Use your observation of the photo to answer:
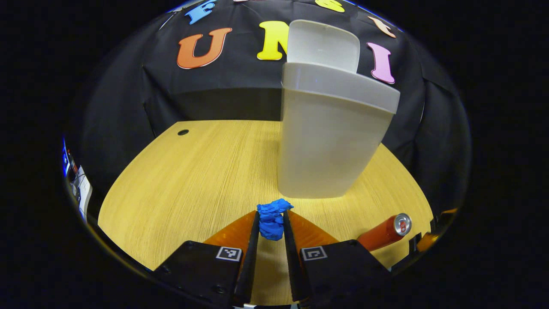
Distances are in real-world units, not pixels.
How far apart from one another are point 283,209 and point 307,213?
141 mm

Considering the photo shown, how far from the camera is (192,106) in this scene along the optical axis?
1.885 ft

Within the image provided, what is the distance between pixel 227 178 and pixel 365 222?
0.360 m

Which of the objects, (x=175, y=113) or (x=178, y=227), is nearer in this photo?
(x=178, y=227)

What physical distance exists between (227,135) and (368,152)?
467mm

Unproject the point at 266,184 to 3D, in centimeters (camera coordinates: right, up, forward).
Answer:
(-1.7, -7.8, 32.0)

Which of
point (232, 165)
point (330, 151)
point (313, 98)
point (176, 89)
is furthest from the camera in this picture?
point (176, 89)

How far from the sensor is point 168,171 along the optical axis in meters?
0.314

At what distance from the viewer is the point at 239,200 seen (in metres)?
0.273

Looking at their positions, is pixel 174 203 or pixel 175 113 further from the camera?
pixel 175 113

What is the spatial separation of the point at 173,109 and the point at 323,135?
0.780 metres

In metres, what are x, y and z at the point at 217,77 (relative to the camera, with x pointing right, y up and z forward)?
(-0.263, 0.412, 0.496)

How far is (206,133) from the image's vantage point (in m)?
0.510

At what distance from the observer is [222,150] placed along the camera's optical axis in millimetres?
415

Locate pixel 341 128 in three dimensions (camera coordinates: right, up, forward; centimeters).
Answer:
(9.5, 4.3, 17.2)

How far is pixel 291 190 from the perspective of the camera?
276mm

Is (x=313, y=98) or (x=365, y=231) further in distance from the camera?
(x=365, y=231)

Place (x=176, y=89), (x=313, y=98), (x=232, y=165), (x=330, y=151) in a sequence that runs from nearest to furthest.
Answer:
(x=313, y=98), (x=330, y=151), (x=232, y=165), (x=176, y=89)

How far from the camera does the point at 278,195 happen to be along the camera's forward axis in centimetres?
29.5

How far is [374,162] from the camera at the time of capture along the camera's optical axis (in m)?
0.422

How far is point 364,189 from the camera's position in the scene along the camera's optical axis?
31.3cm

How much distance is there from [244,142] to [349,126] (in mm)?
363

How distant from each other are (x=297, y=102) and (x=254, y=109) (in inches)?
20.20
